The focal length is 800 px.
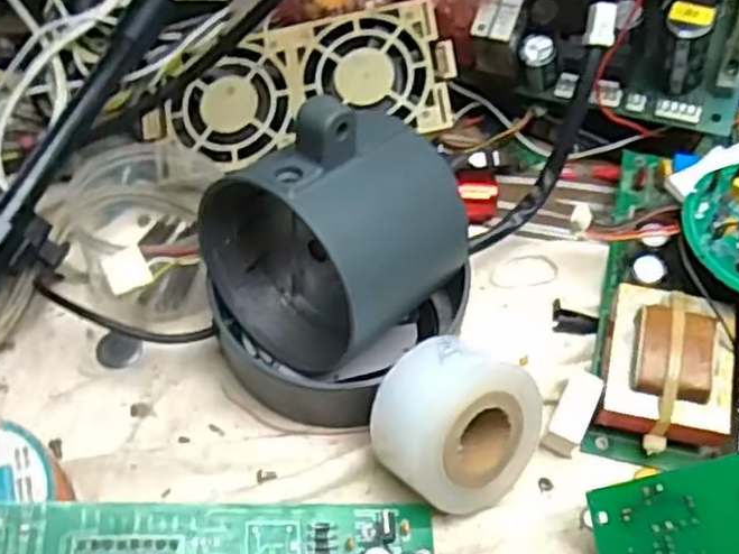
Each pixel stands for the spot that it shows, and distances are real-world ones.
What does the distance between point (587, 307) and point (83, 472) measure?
0.227m

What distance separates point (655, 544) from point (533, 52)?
22.7cm

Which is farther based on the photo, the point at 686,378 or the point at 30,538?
the point at 686,378

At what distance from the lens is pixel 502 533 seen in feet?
1.007

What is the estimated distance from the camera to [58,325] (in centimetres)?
34.7

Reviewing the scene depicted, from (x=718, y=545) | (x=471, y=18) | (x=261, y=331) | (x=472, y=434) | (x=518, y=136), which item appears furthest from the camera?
(x=518, y=136)

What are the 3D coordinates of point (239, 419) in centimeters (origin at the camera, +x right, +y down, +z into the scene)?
(-5.4, 6.0, 33.6)

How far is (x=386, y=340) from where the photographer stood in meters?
0.337

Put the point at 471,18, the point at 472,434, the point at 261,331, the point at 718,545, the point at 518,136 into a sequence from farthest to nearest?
the point at 518,136
the point at 471,18
the point at 261,331
the point at 472,434
the point at 718,545

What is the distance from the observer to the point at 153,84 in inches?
14.99

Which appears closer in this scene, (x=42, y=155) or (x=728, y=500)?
(x=728, y=500)

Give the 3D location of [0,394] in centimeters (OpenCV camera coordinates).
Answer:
(-15.4, 4.9, 33.7)

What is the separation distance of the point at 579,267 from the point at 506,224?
0.046 meters

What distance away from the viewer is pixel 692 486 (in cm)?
26.1

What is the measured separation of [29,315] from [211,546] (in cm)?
14.2

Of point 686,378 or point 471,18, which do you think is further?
point 471,18

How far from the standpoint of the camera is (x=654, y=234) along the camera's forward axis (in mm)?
348

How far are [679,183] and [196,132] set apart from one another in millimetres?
219

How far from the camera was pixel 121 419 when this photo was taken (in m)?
0.331

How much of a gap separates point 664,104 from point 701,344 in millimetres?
127

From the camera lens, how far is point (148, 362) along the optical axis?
34.7 centimetres

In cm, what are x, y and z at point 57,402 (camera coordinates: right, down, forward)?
(-13.0, 5.2, 33.5)

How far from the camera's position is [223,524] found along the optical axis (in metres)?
0.281
